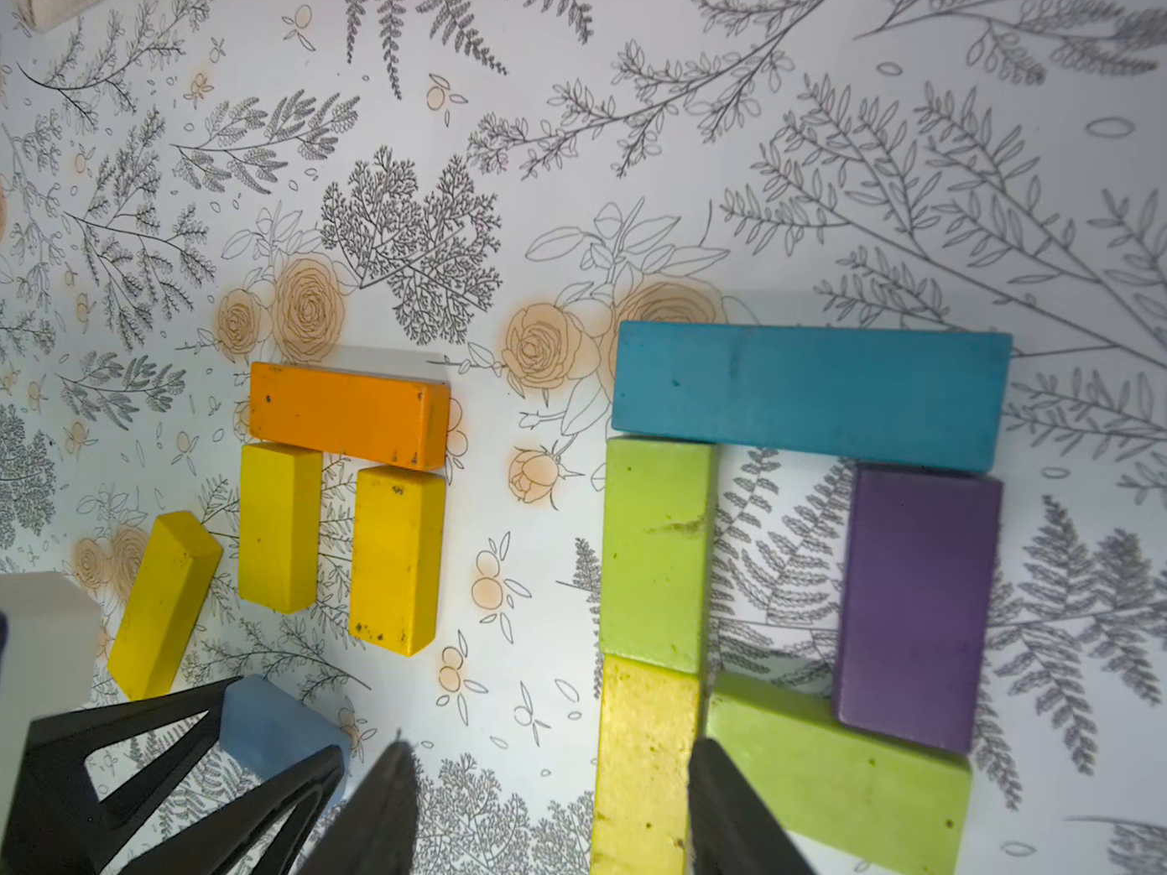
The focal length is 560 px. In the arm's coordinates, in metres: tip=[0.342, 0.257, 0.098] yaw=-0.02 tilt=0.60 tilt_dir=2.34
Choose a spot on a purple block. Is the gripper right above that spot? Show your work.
Purple block: at (924, 520)
Where the gripper would land: (656, 629)
Offset right in the picture ≈ 0.061 m
Offset up in the picture ≈ 0.033 m
Picture right, in the arm's axes = (cos(yaw), sin(yaw)) = (cos(-0.02), sin(-0.02)) = (1.000, -0.020)
Picture up, in the arm's axes = (-sin(yaw), cos(yaw)) = (0.020, 1.000)
Move = offset right × picture right + offset up × picture up = 0.061 × (1.000, -0.020) + 0.033 × (0.020, 1.000) = (0.062, 0.032) m
New position = tip + move = (0.342, 0.257) + (0.062, 0.032) = (0.404, 0.289) m
Distance to move = √(0.062² + 0.032²) = 0.070 m
Lined up (within 0.02 m)? 0.070 ≥ 0.02, so no
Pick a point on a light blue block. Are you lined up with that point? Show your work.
Light blue block: at (857, 394)
Where the gripper would land: (656, 629)
Offset right in the picture ≈ 0.047 m
Offset up in the picture ≈ 0.061 m
Picture right, in the arm's axes = (cos(yaw), sin(yaw)) = (cos(-0.02), sin(-0.02)) = (1.000, -0.020)
Picture up, in the arm's axes = (-sin(yaw), cos(yaw)) = (0.020, 1.000)
Move = offset right × picture right + offset up × picture up = 0.047 × (1.000, -0.020) + 0.061 × (0.020, 1.000) = (0.048, 0.060) m
New position = tip + move = (0.342, 0.257) + (0.048, 0.060) = (0.390, 0.317) m
Distance to move = √(0.048² + 0.060²) = 0.077 m
Lined up (within 0.02 m)? 0.077 ≥ 0.02, so no
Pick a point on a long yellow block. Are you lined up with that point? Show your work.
Long yellow block: at (180, 555)
Where the gripper would land: (656, 629)
Offset right in the picture ≈ -0.216 m
Offset up in the picture ≈ -0.003 m
Picture right, in the arm's axes = (cos(yaw), sin(yaw)) = (cos(-0.02), sin(-0.02)) = (1.000, -0.020)
Picture up, in the arm's axes = (-sin(yaw), cos(yaw)) = (0.020, 1.000)
Move = offset right × picture right + offset up × picture up = -0.216 × (1.000, -0.020) + (-0.003) × (0.020, 1.000) = (-0.216, 0.001) m
New position = tip + move = (0.342, 0.257) + (-0.216, 0.001) = (0.126, 0.258) m
Distance to move = √((-0.216)² + 0.001²) = 0.216 m
Lined up (within 0.02 m)? 0.216 ≥ 0.02, so no
